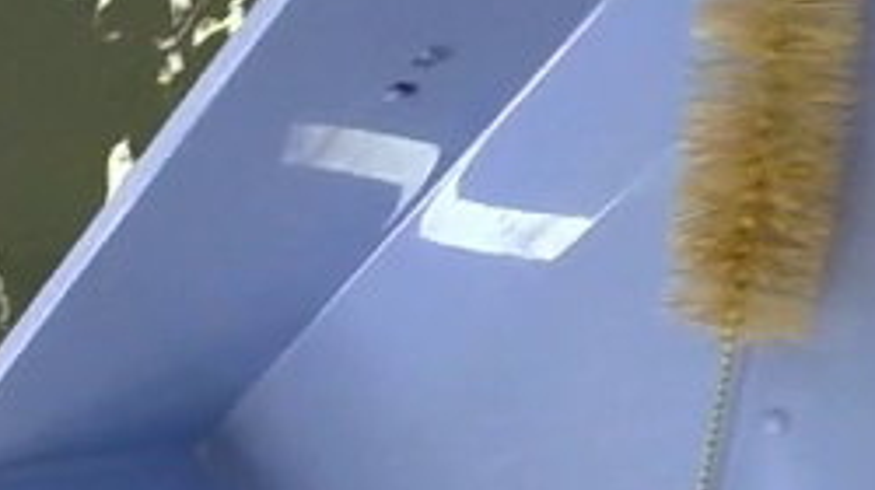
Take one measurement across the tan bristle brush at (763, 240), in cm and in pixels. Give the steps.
Real size ~ 2.5 cm
Edge pixels: (672, 231), (828, 247)
Apparent size = sqrt((828 - 672)**2 + (247 - 231)**2) = 157 px
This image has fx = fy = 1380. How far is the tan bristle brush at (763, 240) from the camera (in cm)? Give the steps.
Distance from the camera = focal length * real size / apparent size = 1380 * 2.5 / 157 = 22.0 cm
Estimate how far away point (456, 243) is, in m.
0.269
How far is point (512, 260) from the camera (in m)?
0.261
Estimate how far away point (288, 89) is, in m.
0.217
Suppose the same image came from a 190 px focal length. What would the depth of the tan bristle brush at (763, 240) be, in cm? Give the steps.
Distance from the camera = focal length * real size / apparent size = 190 * 2.5 / 157 = 3.0 cm
